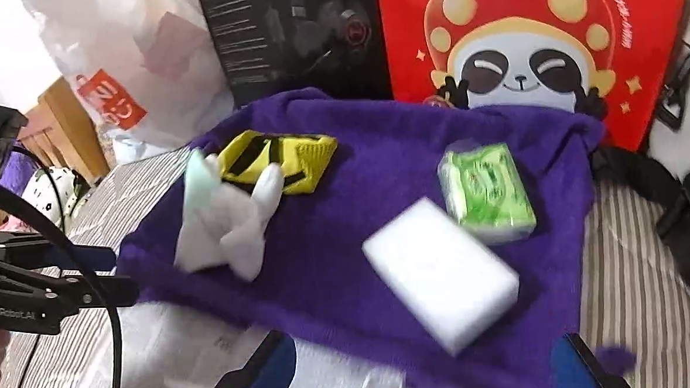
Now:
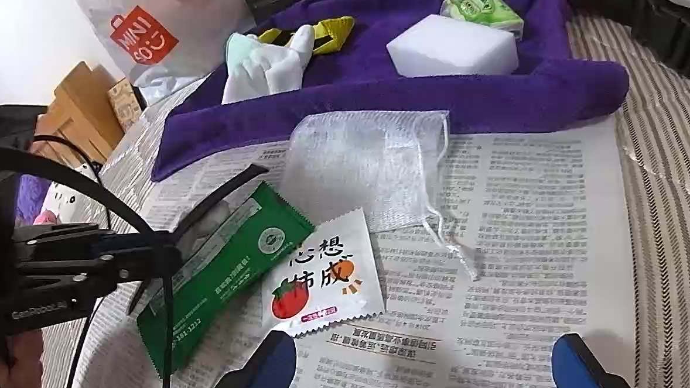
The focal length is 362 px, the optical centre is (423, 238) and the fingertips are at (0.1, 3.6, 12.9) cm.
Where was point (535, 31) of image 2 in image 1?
[546, 222]
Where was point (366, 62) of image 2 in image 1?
[339, 236]
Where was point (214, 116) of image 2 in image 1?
[166, 275]
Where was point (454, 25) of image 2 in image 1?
[447, 233]
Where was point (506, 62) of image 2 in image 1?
[499, 311]
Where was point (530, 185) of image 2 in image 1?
out of view
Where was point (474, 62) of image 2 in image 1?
[456, 328]
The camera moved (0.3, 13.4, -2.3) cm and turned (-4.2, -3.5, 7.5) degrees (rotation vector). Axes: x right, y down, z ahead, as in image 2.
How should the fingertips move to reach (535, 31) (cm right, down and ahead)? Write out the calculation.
Same point in image 1: (546, 222)
Lens distortion: too large to triangulate
Depth ≈ 25.5 cm
Right of the camera ≈ 9.3 cm
Down from the camera ≈ -17.3 cm
Offset = (right, down, depth) − fingertips = (9.3, -17.3, 25.5) − (0.1, 3.6, 12.9) = (9.2, -20.9, 12.6) cm
Between the fingers? no
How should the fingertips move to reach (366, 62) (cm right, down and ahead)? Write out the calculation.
Same point in image 1: (339, 236)
Lens distortion: too large to triangulate
Depth ≈ 28.1 cm
Right of the camera ≈ -4.9 cm
Down from the camera ≈ -15.1 cm
Offset = (right, down, depth) − fingertips = (-4.9, -15.1, 28.1) − (0.1, 3.6, 12.9) = (-5.0, -18.7, 15.2) cm
Between the fingers? no
